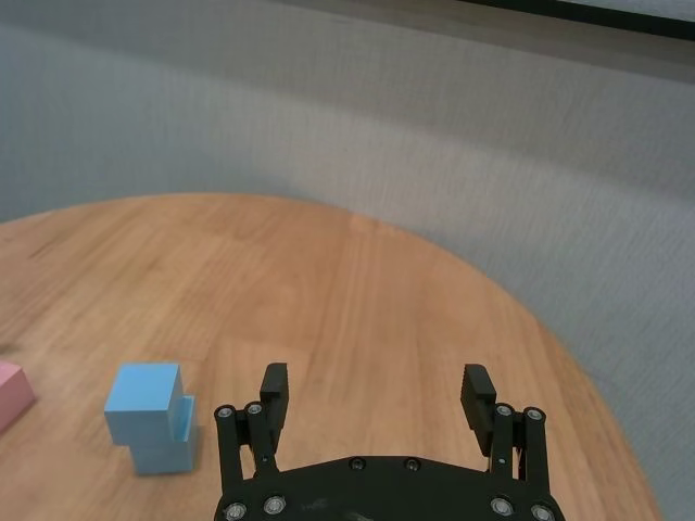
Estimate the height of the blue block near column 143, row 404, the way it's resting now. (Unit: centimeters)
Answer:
It stands 6.0 cm high.
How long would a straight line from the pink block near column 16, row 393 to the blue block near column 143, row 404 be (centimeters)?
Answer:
About 10.7 cm apart.
